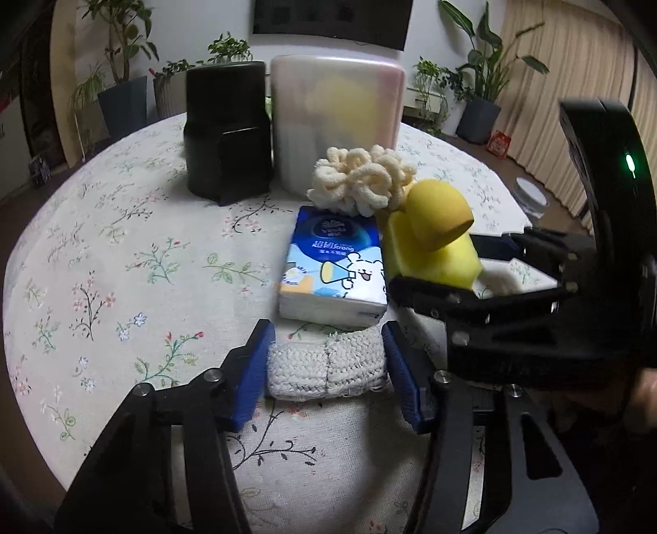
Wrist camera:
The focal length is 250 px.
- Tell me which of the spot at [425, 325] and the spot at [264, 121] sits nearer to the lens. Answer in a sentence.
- Between the spot at [425, 325] and the spot at [264, 121], the one more in the foreground is the spot at [425, 325].
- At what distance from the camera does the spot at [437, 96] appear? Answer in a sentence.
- Looking through the camera, the spot at [437, 96] is about 1768 mm away.
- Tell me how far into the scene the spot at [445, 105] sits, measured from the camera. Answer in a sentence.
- Seen from the camera, the spot at [445, 105] lies at a depth of 1850 mm.
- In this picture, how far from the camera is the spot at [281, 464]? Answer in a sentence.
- From the lens, the spot at [281, 464] is about 81 mm away.
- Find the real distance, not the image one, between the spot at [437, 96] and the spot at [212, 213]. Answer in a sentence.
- As the crow flies, the spot at [437, 96] to the spot at [212, 213] is 2421 mm.
